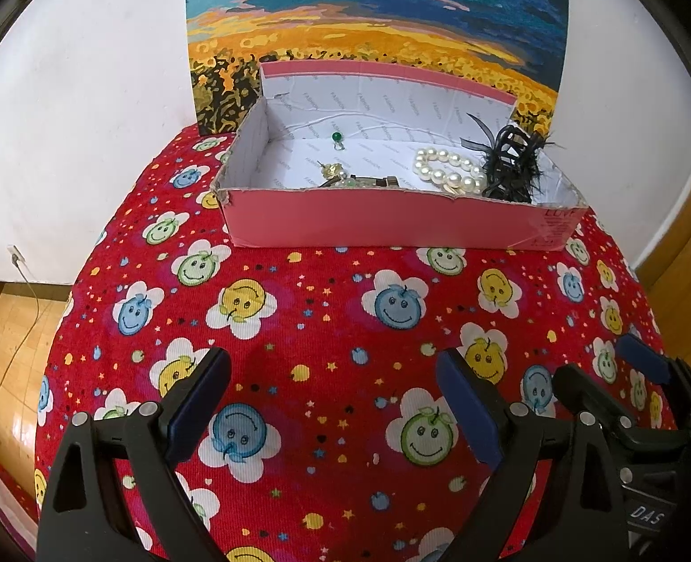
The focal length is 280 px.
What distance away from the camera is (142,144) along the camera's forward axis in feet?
1.057

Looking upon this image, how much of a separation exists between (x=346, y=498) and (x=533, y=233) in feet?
0.674

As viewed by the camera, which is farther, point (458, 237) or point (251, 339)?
point (458, 237)

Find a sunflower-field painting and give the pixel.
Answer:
(377,39)

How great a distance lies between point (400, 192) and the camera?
13.6 centimetres

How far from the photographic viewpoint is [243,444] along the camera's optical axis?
106mm

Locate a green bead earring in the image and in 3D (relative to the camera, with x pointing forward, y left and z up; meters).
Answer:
(337, 138), at (0.262, 0.007, 0.150)

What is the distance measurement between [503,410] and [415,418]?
0.058 m

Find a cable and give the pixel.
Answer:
[16,258]

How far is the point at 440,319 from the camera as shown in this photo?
15.3cm

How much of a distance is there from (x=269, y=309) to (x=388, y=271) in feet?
0.247

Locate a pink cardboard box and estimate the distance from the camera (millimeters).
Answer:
(386, 218), 153 millimeters

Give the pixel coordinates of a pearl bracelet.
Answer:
[448, 169]

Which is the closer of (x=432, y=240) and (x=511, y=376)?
(x=511, y=376)

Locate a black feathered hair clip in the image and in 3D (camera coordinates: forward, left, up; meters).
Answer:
(511, 164), at (0.195, -0.147, 0.100)

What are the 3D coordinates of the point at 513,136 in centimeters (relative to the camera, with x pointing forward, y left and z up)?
(18.4, -14.9, 12.5)

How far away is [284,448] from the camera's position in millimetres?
107

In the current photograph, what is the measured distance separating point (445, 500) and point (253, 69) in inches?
15.92

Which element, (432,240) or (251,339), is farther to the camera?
(432,240)

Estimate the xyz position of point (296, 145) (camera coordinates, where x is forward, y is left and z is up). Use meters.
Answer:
(0.258, 0.049, 0.141)

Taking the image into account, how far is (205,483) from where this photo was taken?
0.297 ft

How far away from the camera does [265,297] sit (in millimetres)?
154

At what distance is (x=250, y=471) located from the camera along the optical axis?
0.098m
